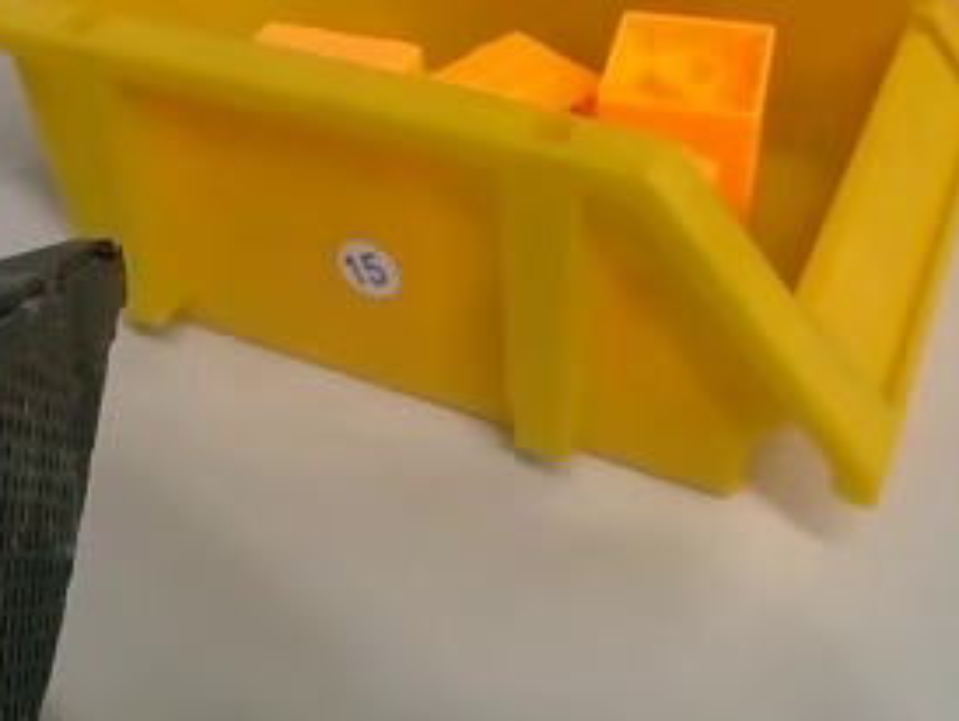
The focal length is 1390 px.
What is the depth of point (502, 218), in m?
0.214
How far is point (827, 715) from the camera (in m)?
0.205
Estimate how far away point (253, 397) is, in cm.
26.6
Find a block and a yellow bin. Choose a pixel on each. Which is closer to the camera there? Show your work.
Block: pixel (687, 78), depth ~ 27.3 cm
Yellow bin: pixel (533, 271), depth ~ 21.8 cm
Depths: 21.8 < 27.3
Answer: yellow bin
